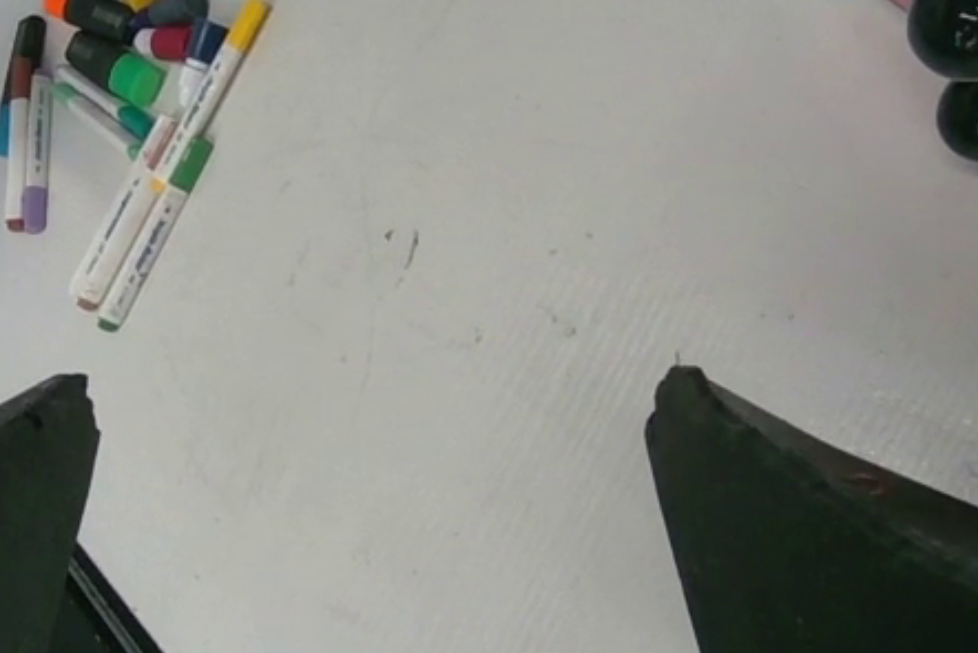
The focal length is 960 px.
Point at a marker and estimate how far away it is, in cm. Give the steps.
Position in the image: (217, 76)
Endpoints: (157, 192), (259, 0)
Size in pixels = √((259 − 157)² + (192 − 0)²) = 217 px
Physical size ≈ 12.1 cm
Depth = focal length × physical size / size in pixels = 960 × 12.1 / 217 = 53.5 cm
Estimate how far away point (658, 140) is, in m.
0.372
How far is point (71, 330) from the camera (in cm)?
57.6
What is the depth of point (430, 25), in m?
0.460
